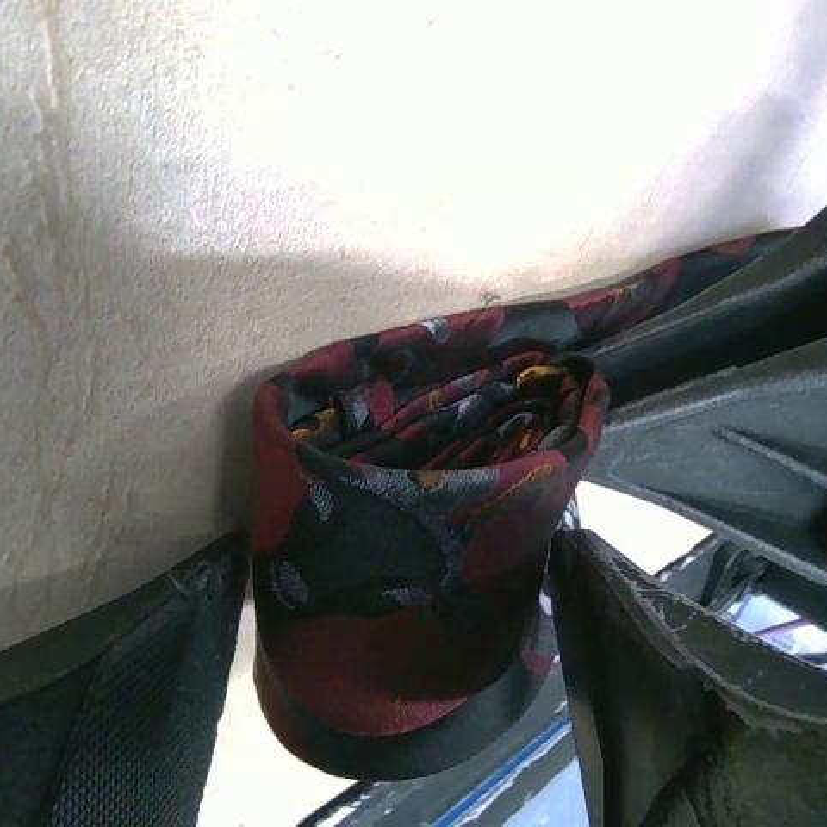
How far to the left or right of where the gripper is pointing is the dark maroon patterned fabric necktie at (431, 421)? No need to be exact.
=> 4 mm right.
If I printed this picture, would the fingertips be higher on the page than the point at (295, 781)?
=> Yes.
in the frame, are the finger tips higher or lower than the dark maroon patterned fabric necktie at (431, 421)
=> Lower.
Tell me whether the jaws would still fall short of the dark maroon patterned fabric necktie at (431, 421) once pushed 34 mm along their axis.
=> No.
